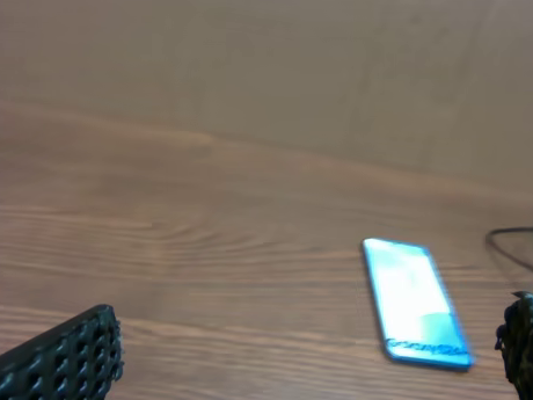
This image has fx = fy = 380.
> to reach the phone at (424, 340) the gripper should move how much each direction in its frame
10.6 cm right, 18.2 cm down, 16.1 cm forward
